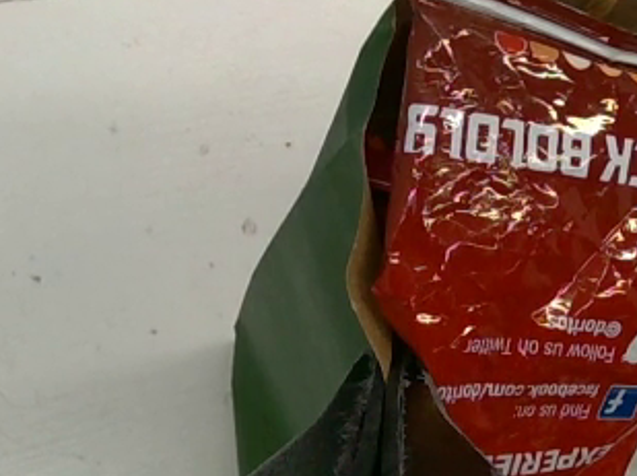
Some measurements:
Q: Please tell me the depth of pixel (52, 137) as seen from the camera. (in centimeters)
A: about 40.4 centimeters
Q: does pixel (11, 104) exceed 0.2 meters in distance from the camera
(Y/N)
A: Y
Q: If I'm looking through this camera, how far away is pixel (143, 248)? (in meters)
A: about 0.393 meters
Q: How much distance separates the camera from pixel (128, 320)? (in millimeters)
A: about 381 millimeters
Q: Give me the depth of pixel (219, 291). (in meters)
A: about 0.390 meters
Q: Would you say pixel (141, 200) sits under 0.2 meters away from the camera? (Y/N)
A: N
